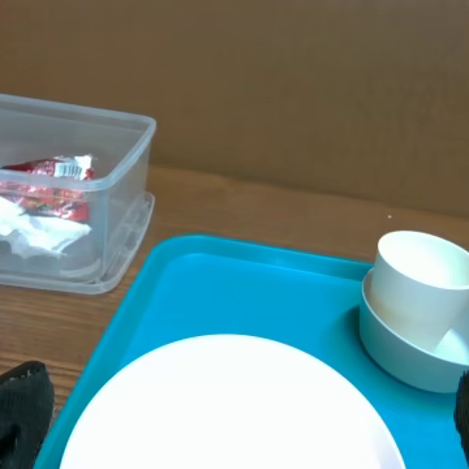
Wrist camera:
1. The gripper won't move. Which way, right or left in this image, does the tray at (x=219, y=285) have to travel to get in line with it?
right
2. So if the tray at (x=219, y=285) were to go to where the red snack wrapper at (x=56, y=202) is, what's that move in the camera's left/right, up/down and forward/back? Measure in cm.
left by 12 centimeters / up by 7 centimeters / back by 7 centimeters
